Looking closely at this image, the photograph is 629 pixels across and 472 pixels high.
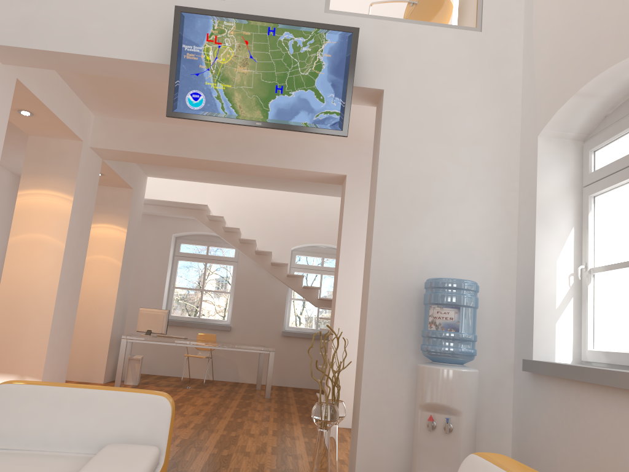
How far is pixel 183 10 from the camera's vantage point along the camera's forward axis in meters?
4.05

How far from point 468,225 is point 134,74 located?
2.97 meters

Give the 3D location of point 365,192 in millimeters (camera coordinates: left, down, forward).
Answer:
(-634, -543, 6729)

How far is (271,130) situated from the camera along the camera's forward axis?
6607 mm

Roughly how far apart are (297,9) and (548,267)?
278 centimetres

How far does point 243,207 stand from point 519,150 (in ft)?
22.9

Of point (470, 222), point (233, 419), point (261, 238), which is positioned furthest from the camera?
point (261, 238)

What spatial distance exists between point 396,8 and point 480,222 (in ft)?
6.19

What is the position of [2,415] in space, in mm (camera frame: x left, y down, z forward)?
(1516, 871, 2649)

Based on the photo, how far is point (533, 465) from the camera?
3.58m

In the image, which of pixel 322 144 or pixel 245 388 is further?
pixel 245 388

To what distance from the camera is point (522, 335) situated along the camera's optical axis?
3947mm

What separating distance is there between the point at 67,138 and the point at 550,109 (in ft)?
17.1

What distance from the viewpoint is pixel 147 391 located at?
286cm

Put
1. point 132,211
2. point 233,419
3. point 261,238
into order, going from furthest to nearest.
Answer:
1. point 261,238
2. point 132,211
3. point 233,419

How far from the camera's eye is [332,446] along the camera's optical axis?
4.10 m

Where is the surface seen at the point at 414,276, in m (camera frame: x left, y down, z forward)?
(-0.75, 0.30, 4.10)

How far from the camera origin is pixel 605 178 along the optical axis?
12.0 ft

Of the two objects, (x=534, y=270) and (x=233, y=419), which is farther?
(x=233, y=419)

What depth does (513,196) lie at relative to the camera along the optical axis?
426cm

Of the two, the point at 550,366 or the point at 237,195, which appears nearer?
the point at 550,366

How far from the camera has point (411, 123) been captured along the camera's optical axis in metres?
4.31

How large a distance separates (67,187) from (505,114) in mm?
4815
